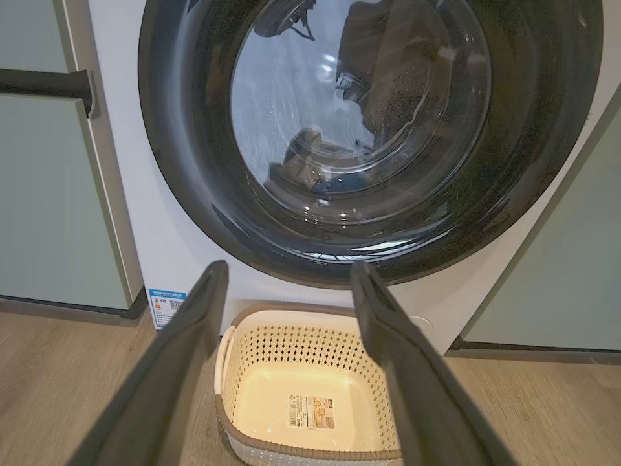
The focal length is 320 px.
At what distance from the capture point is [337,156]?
0.423 meters

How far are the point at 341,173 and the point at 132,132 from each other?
0.919ft

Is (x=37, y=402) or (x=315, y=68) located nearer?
(x=315, y=68)

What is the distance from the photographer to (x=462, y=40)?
33.2cm

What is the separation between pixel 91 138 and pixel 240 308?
0.356 meters

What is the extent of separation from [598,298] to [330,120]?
576 mm

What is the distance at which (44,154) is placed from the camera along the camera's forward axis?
0.396 metres

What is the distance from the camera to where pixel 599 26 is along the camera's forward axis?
0.282 metres

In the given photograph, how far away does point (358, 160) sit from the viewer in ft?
1.396

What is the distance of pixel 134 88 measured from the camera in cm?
36.2

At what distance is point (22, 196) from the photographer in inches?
17.01

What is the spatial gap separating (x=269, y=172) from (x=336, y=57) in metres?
0.162

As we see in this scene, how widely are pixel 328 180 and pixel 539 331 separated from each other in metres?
0.519

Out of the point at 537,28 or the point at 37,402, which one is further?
the point at 37,402

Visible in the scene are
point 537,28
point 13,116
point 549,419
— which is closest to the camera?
point 537,28

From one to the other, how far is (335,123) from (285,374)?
18.06 inches

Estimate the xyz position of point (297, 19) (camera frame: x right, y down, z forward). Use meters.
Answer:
(-0.014, -0.225, 0.324)

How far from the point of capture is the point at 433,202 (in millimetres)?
425

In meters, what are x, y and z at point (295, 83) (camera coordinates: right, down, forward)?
(-0.018, -0.175, 0.365)

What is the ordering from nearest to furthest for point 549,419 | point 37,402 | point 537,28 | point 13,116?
point 537,28
point 13,116
point 37,402
point 549,419

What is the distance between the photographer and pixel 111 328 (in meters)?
0.642

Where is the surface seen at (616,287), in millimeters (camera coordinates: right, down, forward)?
(525, 94, 555)

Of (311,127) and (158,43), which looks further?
(311,127)
